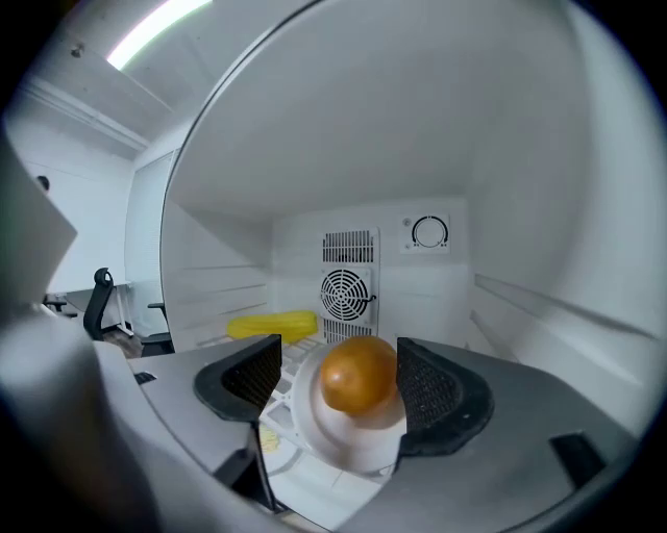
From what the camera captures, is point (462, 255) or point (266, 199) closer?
point (462, 255)

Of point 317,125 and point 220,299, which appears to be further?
point 220,299

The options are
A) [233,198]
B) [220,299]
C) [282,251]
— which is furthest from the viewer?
[282,251]

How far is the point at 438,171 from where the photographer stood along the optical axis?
113 millimetres

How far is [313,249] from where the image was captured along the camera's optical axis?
266 millimetres

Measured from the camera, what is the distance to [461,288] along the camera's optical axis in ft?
0.516

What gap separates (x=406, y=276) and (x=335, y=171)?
0.495 ft

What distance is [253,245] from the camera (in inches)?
11.14

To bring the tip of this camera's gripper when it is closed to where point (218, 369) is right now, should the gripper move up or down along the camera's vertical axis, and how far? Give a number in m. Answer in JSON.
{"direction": "up", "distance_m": 0.017}

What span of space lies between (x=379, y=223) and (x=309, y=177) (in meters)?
0.112

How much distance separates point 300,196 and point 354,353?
18.4 cm

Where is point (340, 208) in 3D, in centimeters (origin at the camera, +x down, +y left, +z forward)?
(-8.4, -0.9, 23.0)

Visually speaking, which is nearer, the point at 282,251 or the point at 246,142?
the point at 246,142

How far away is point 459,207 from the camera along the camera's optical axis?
0.151 metres

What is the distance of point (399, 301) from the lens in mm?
198

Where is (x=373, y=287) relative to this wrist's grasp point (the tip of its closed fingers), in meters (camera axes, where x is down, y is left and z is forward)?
(-0.020, -0.062, 0.107)

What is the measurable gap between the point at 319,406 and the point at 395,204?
0.778 ft

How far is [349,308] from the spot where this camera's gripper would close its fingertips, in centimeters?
12.4

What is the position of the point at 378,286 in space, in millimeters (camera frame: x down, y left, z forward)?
(32, -62, 212)

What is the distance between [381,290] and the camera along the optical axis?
0.210 meters

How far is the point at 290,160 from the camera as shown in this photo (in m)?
0.117

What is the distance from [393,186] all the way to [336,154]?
0.079m

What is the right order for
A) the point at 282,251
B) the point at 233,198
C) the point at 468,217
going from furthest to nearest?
the point at 282,251, the point at 233,198, the point at 468,217

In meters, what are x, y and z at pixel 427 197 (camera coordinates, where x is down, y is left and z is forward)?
(-0.080, -0.112, 0.165)

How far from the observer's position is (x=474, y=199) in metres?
0.121

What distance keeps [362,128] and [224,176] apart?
0.136m

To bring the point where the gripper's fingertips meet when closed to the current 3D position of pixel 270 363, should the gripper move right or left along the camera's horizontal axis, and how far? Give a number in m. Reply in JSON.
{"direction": "left", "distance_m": 0.025}
